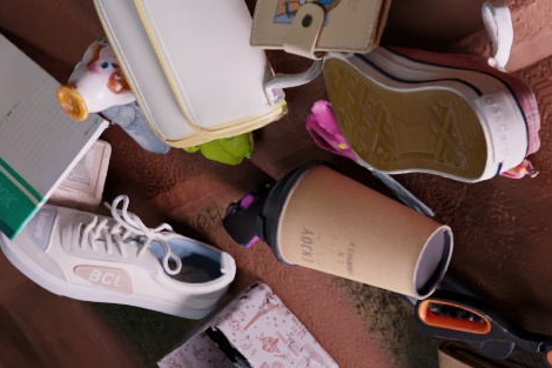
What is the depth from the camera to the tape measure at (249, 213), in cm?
98.0
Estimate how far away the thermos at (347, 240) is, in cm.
86.6
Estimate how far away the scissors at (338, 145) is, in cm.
87.3
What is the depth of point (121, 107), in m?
1.02
